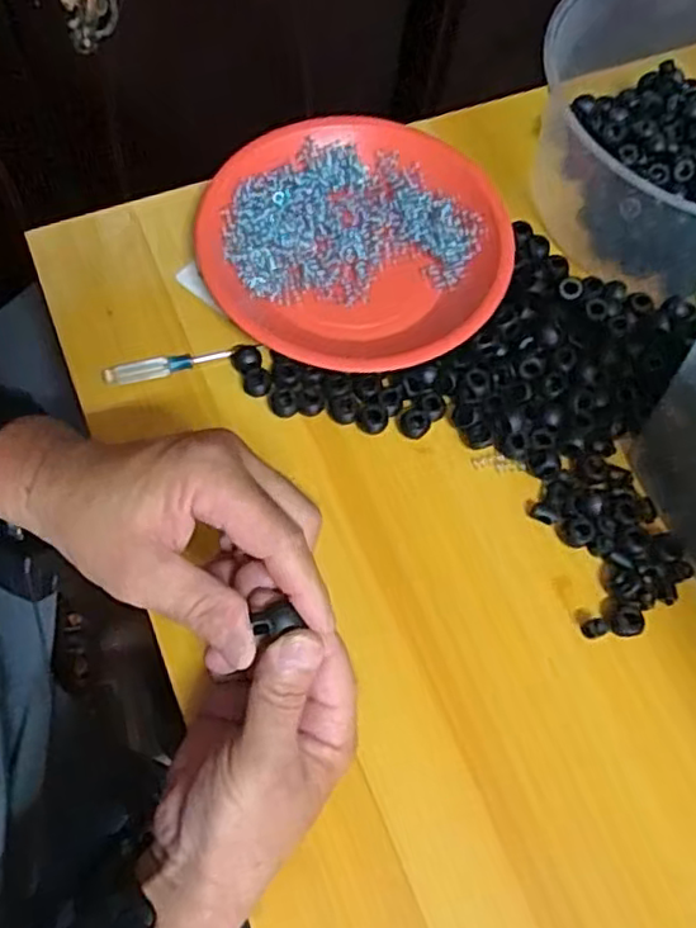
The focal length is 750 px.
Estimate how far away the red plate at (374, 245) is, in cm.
49.0
